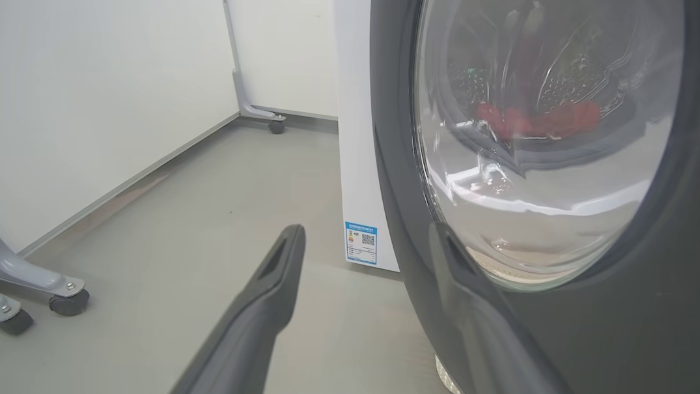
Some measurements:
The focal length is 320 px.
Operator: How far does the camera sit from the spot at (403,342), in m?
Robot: Estimated at 0.532 metres.
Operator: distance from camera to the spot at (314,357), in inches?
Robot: The camera is 19.5 inches from the spot at (314,357).
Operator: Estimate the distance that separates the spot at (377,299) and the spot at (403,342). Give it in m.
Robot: Estimated: 0.090 metres.
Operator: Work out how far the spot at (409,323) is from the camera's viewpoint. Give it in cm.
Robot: 55.8 centimetres, roughly.
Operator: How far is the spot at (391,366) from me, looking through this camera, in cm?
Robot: It's about 50.3 centimetres away.
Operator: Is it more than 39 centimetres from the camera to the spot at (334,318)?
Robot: Yep.
